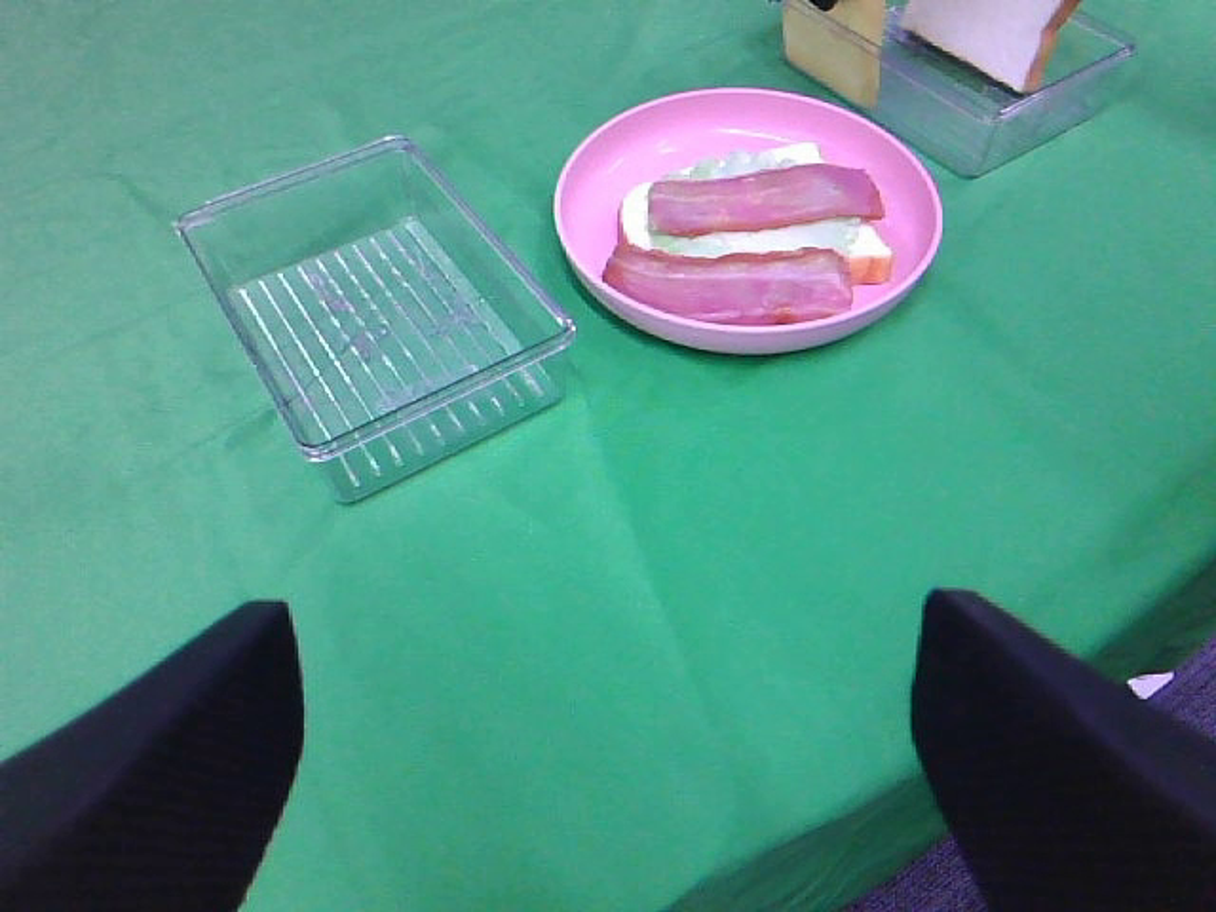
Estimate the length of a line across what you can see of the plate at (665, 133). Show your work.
Real size: about 20.7 cm
Edge pixels: (555, 220), (941, 220)
Size in pixels = 941 - 555 = 386 px
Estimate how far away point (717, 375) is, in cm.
47.5
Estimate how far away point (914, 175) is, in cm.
52.7
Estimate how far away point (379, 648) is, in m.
0.383
